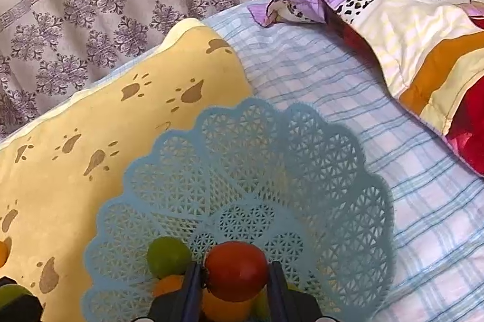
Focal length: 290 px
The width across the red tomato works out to 24 millimetres.
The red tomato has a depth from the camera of 112 millimetres.
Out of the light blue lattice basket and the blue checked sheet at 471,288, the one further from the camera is the light blue lattice basket.
